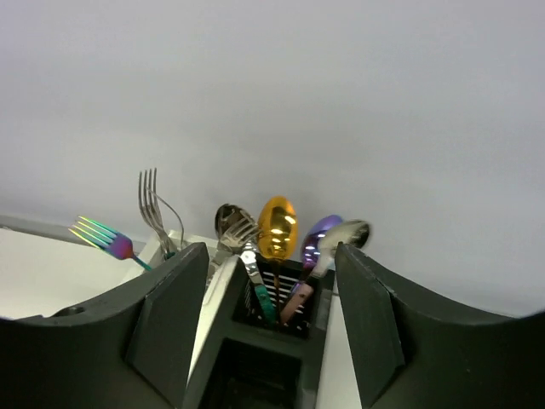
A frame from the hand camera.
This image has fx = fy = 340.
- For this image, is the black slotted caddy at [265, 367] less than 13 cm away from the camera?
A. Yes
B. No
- B
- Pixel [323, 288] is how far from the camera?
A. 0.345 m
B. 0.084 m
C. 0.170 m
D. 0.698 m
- A
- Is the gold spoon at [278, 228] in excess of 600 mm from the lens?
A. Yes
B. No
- B
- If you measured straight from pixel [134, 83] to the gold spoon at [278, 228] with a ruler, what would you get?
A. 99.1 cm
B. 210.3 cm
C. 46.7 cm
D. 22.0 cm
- D
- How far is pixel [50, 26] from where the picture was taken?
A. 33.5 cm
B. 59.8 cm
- A
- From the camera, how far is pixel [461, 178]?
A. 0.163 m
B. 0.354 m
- B
